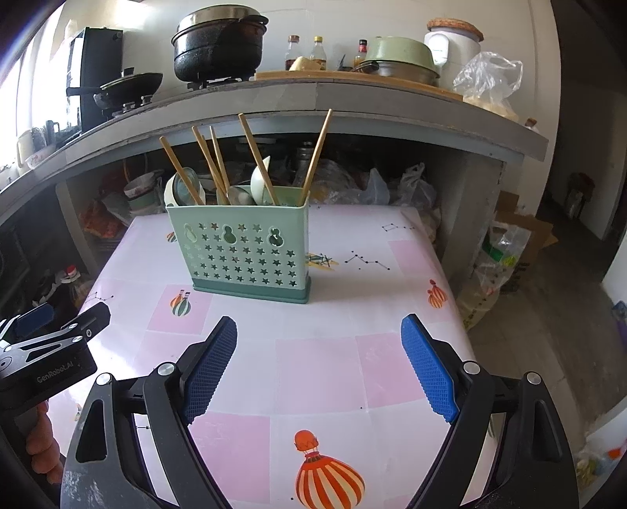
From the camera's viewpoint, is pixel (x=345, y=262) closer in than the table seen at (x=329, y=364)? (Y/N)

N

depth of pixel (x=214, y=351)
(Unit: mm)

87 millimeters

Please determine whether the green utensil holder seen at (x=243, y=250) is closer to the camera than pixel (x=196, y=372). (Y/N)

N

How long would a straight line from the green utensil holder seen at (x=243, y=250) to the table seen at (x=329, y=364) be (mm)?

171 millimeters

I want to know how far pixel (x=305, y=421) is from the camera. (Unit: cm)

19.9 centimeters

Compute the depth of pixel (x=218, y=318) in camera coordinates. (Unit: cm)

30.1 centimeters

